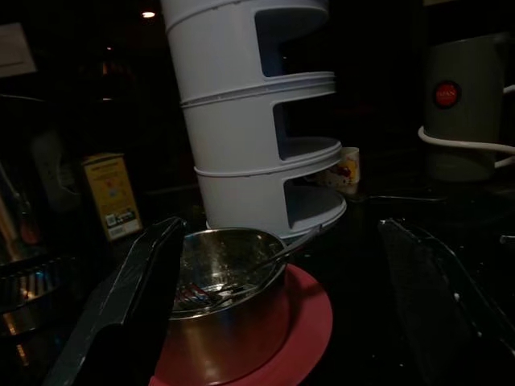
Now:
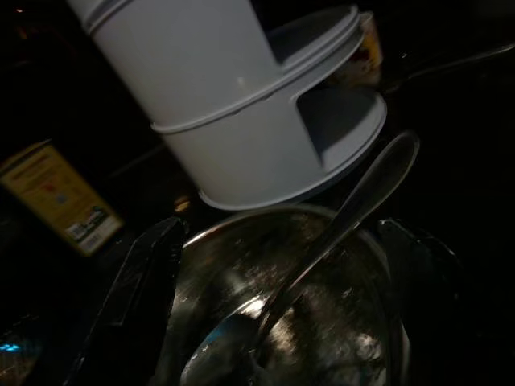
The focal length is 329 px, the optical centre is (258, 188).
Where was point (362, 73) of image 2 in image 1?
[342, 184]
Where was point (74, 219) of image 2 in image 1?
[113, 210]
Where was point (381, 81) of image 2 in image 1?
[355, 194]
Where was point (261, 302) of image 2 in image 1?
[222, 277]
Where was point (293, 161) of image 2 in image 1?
[271, 217]
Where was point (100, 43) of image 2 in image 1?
[186, 115]
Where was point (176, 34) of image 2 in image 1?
[231, 124]
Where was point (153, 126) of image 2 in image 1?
[195, 168]
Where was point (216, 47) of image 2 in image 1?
[249, 138]
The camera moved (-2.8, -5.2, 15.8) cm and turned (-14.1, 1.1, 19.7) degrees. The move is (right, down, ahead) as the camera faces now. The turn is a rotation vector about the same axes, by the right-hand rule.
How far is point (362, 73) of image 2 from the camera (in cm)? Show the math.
Same point in image 1: (342, 184)
Lens distortion: small
Corrected for the turn = (342, 184) rotated by (14.1, -1.1, -19.7) degrees = (318, 74)
Shift in x = 318 − 362 = -44 px
Pixels from centre = 318 − 258 = 60 px
Depth = (focal length × move right − pixels from centre × move ahead) / shift = (329 × (-2.8) − 60 × 15.8) / (-44) = (-921.2 − 948) / (-44) = -1869.2 / (-44) = 42.5 cm
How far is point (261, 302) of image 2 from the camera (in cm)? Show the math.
Same point in image 1: (222, 277)
Lens distortion: small
Corrected for the turn = (222, 277) rotated by (14.1, -1.1, -19.7) degrees = (235, 203)
Shift in y = 203 − 302 = -99 px
Pixels from centre = 203 − 188 = 15 px
Depth = (focal length × move down − pixels from centre × move ahead) / shift = (329 × (-5.2) − 15 × 15.8) / (-99) = (-1710.8 − 237) / (-99) = -1947.8 / (-99) = 19.7 cm
